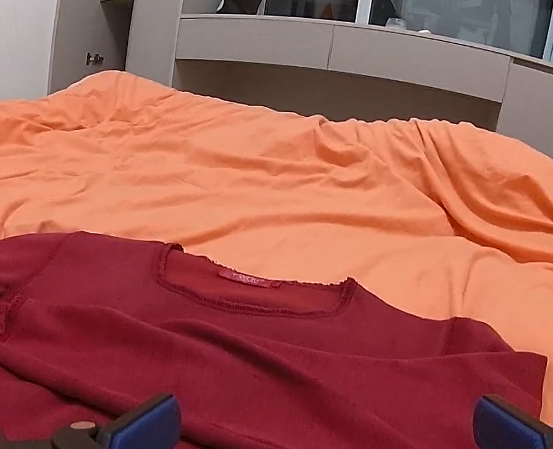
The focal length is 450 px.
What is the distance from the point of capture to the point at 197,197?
653 millimetres

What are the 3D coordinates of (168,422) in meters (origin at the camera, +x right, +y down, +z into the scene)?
(-0.031, 0.053, 0.115)

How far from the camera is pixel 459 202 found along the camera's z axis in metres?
0.71

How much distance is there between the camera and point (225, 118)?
1.10m

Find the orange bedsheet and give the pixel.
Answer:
(322,193)

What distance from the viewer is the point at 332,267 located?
474 mm

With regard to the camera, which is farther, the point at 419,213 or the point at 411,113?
the point at 411,113

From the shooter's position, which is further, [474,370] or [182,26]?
[182,26]

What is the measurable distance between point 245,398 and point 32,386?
0.12 meters

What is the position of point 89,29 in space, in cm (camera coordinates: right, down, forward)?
(-95.0, -99.8, 202.1)

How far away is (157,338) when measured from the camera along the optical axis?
0.926 ft

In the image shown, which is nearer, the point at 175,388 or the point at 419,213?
the point at 175,388

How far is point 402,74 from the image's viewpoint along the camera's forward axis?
1.62 m

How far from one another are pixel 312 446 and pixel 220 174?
625 millimetres

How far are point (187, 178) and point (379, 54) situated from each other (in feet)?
3.81

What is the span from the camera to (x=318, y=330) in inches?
12.88

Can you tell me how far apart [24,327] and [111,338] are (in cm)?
7.5

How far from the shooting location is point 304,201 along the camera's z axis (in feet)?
2.27
